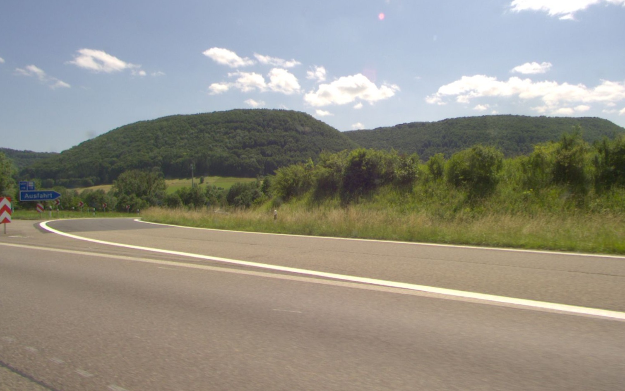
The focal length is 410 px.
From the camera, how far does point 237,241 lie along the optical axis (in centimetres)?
1491

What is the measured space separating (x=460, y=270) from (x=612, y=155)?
21.3 meters

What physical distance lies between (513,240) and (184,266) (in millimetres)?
9373

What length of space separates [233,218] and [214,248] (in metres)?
9.65

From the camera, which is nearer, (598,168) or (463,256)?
(463,256)

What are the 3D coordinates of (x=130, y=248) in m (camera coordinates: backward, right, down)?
(-12.80, -5.52, 1.55)

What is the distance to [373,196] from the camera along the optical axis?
30163mm

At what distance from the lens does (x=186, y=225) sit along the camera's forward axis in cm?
2462

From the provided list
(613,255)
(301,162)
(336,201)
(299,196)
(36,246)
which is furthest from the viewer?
(301,162)

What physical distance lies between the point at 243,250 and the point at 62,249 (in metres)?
5.52

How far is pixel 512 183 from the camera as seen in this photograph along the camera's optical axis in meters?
25.5

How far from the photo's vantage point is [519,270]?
8.16m

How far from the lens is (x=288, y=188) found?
3841cm

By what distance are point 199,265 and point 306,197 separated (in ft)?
83.4

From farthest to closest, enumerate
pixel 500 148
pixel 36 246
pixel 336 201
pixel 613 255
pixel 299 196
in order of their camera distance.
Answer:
pixel 299 196 → pixel 336 201 → pixel 500 148 → pixel 36 246 → pixel 613 255

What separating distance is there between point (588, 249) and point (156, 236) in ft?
51.5

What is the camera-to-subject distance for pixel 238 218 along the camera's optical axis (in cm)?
2201

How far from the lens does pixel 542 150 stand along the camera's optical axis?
80.5ft

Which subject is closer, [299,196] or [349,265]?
[349,265]

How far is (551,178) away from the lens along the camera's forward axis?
79.3 feet

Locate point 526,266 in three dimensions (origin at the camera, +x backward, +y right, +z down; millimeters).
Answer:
(-8784, 4787, 1520)

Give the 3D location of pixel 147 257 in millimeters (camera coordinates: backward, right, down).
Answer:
(-10765, -4203, 1524)

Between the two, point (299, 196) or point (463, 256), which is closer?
point (463, 256)
